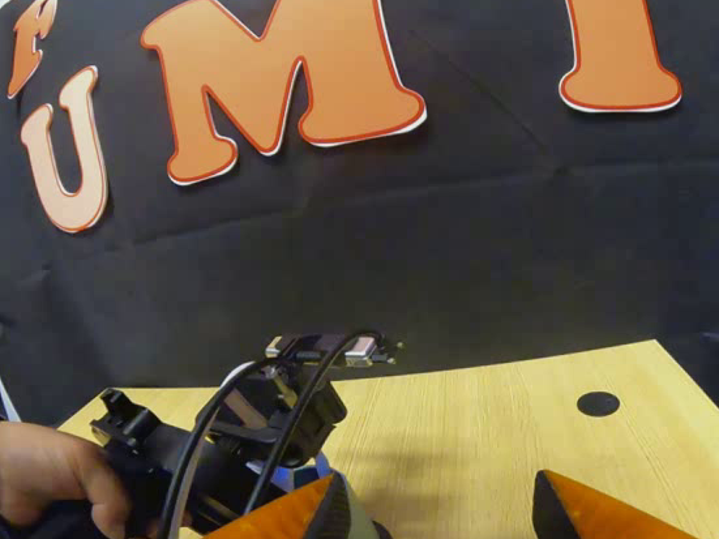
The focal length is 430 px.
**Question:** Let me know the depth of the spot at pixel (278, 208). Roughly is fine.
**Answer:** 21 in

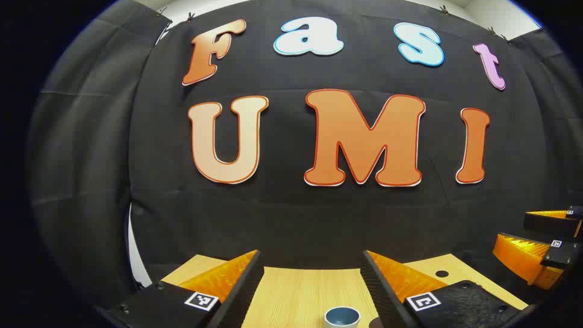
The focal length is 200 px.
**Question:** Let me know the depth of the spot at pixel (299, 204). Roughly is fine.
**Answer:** 22 in

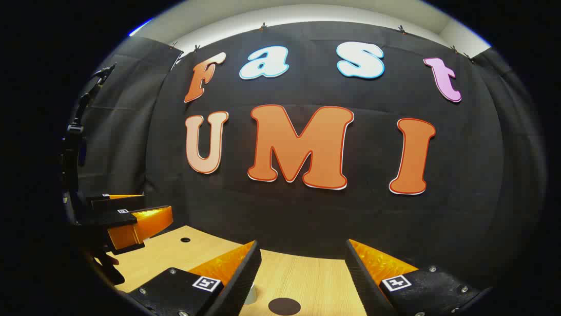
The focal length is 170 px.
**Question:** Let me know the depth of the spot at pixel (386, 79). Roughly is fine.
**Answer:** 18 in

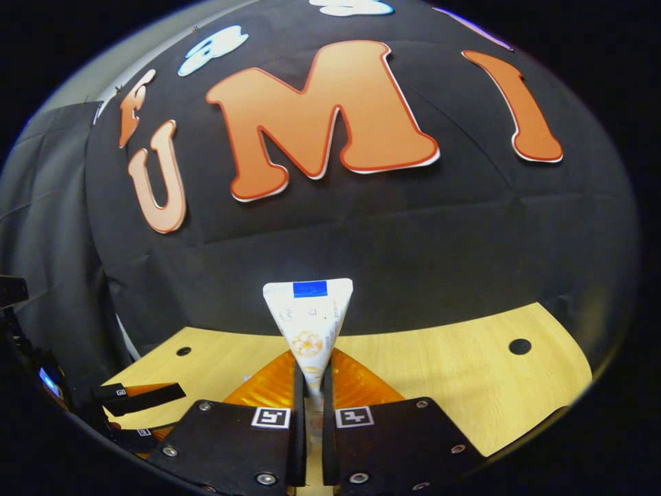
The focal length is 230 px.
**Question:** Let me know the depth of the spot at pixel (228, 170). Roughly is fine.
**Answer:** 14 in

